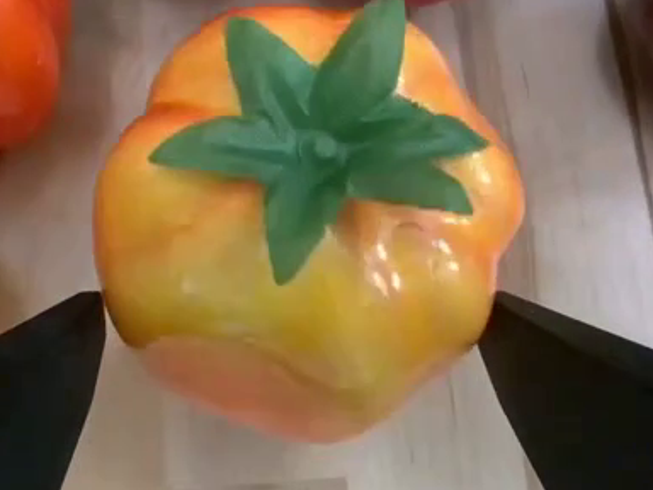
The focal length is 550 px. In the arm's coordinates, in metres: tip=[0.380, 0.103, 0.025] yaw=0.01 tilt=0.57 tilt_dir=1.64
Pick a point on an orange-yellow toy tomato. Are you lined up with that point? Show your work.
Orange-yellow toy tomato: at (310, 191)
Spot straight below the gripper: (305, 321)
Gap right in the picture ≈ -0.001 m
Gap up in the picture ≈ 0.016 m
Picture right, in the arm's axes = (cos(yaw), sin(yaw)) = (cos(0.01), sin(0.01)) = (1.000, 0.010)
Picture up, in the arm's axes = (-sin(yaw), cos(yaw)) = (-0.010, 1.000)
Move = gap right × picture right + gap up × picture up = -0.001 × (1.000, 0.010) + 0.016 × (-0.010, 1.000) = (-0.001, 0.016) m
Target = tip + move = (0.380, 0.103) + (-0.001, 0.016) = (0.379, 0.119) m
Distance to move = √((-0.001)² + 0.016²) = 0.016 m
Lined up (within 0.02 m)? 0.016 < 0.02, so yes
